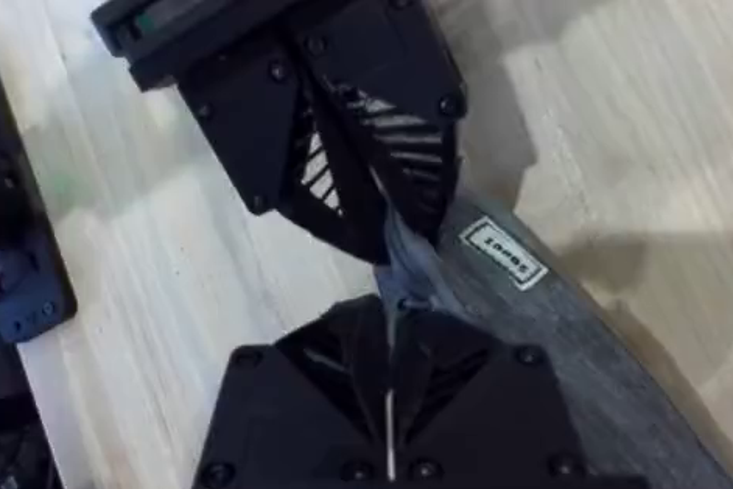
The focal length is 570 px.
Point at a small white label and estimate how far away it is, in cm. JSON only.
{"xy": [483, 234], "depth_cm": 24.5}
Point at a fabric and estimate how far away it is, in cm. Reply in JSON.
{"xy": [635, 433], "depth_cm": 21.6}
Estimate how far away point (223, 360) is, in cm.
35.2
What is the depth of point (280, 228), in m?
0.332
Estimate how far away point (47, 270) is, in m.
0.390
